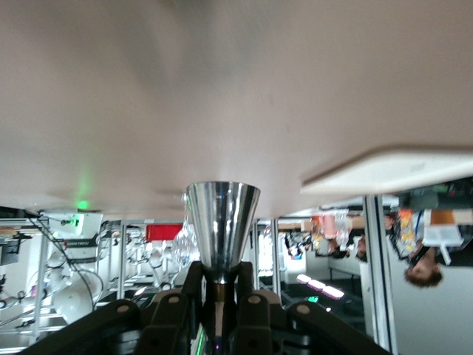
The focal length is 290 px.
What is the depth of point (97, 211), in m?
1.18
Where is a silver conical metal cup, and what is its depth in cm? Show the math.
Pixel: (222, 205)
Edge pixels: (223, 182), (223, 282)
Apparent span = 282 - 182 = 100 px
Real span ≈ 4.9 cm
Depth = focal length × real span / apparent span = 290 × 4.9 / 100 = 14.2 cm
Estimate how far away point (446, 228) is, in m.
0.98
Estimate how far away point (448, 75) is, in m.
0.20
